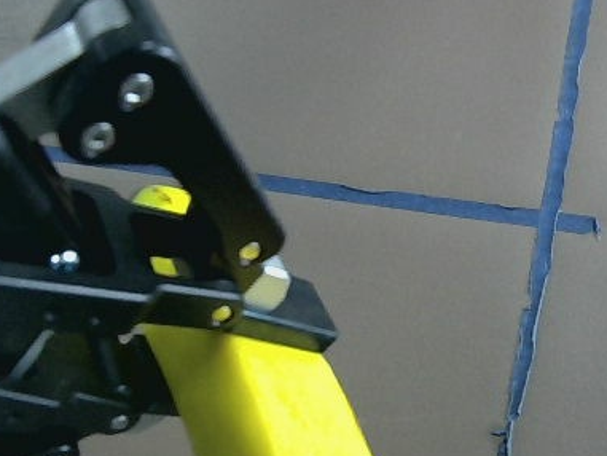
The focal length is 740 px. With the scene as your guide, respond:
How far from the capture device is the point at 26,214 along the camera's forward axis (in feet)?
0.362

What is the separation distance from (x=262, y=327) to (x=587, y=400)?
250mm

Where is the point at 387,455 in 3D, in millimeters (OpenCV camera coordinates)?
(41, 111, 354)

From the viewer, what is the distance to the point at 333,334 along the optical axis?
151 mm

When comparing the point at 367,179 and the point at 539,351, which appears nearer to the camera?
the point at 539,351

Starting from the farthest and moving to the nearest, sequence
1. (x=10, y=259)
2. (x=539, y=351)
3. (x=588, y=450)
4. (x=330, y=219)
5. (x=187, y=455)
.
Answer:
1. (x=330, y=219)
2. (x=187, y=455)
3. (x=539, y=351)
4. (x=588, y=450)
5. (x=10, y=259)

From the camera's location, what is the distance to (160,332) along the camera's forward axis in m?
0.153

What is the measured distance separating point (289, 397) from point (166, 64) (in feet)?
0.214

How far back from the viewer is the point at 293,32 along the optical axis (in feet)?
1.518

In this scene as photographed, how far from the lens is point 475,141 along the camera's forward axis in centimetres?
40.4

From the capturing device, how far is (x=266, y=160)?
434mm

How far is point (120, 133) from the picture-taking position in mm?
109

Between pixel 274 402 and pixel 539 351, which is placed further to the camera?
pixel 539 351

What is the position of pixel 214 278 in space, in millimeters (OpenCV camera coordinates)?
(-17, 9, 136)

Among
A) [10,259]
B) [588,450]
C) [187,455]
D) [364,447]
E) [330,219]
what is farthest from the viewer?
[330,219]

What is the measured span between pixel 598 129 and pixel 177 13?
0.899ft

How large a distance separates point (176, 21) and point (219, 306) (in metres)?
0.392

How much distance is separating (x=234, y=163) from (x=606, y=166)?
0.309 metres

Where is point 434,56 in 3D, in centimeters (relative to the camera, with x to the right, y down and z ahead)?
(7.5, -9.8, 43.0)

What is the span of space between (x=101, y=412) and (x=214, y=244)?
3.9 centimetres

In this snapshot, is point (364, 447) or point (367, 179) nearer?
point (364, 447)

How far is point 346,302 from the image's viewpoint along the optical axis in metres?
0.388

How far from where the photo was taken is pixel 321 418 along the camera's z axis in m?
0.136
